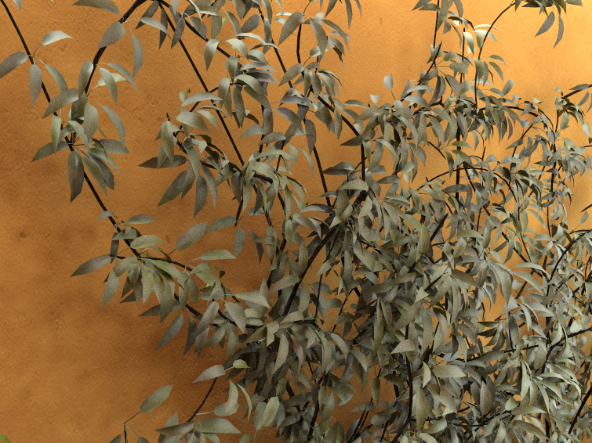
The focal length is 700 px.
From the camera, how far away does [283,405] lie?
1581 millimetres

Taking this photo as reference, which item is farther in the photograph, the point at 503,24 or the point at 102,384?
the point at 503,24

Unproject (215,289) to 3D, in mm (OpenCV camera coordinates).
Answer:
(-156, 131, 1345)

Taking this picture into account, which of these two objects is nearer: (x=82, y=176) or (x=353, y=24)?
(x=82, y=176)

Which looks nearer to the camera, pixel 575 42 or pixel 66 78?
pixel 66 78

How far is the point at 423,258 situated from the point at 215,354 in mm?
555

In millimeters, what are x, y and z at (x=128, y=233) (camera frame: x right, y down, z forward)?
(-326, 24, 1363)

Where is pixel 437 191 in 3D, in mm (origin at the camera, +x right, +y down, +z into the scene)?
(347, -74, 1699)

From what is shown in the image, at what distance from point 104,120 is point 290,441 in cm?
82

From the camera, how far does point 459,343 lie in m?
1.59

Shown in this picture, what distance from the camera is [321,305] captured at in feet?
4.99

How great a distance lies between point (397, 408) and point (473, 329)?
261mm

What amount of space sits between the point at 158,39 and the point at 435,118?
2.18ft

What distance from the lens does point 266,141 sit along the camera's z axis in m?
1.44

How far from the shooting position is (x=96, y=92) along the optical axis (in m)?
1.50

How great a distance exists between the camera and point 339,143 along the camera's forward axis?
1909 millimetres

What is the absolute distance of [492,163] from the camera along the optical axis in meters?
2.31

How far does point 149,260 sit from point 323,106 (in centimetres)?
50

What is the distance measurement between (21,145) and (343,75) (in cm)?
88

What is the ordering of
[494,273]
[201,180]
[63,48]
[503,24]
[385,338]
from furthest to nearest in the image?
[503,24] → [494,273] → [385,338] → [63,48] → [201,180]

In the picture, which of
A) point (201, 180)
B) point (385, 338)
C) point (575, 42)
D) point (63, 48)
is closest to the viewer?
point (201, 180)

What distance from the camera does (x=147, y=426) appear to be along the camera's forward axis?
156cm

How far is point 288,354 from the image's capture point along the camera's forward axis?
147 centimetres
